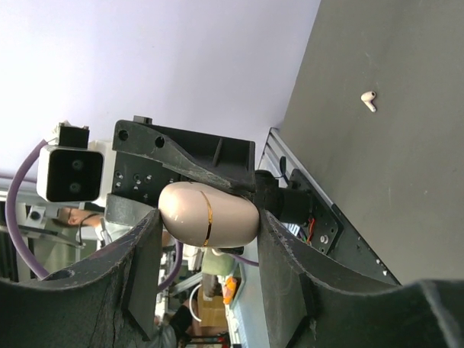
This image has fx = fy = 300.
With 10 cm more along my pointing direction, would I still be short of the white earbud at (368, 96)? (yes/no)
Yes
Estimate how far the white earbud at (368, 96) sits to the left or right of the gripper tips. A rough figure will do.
Right by 0.21 m
